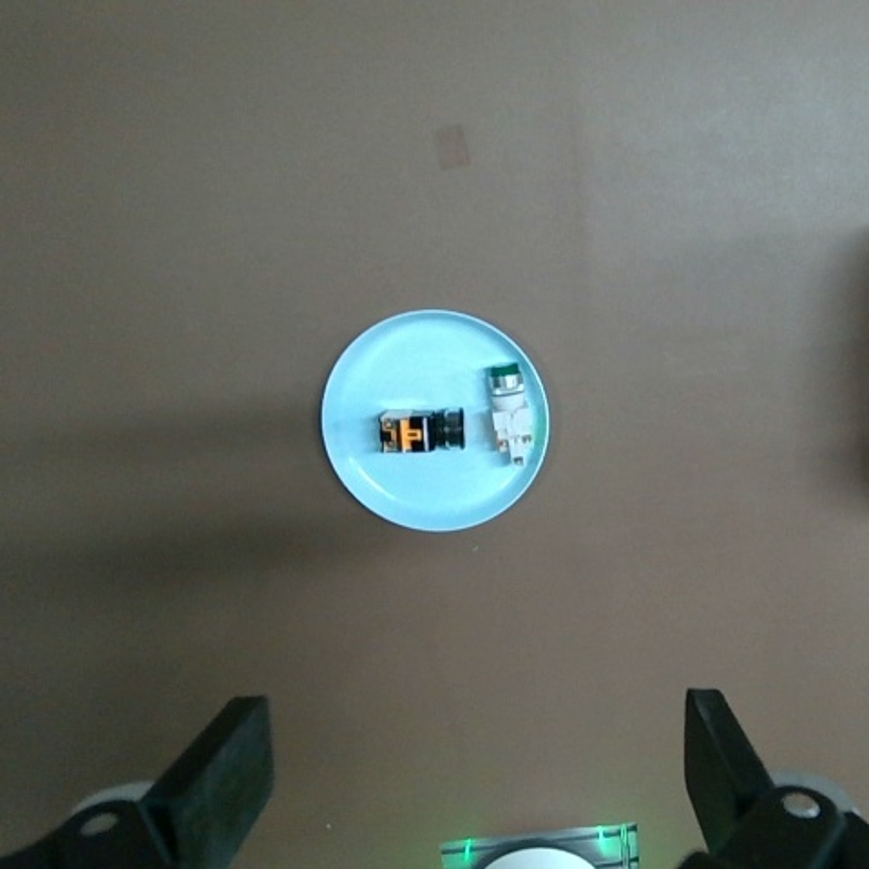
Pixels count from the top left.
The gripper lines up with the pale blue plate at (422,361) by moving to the left.
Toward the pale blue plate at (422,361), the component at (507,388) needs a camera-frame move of 7 cm left, 2 cm up and 2 cm forward.
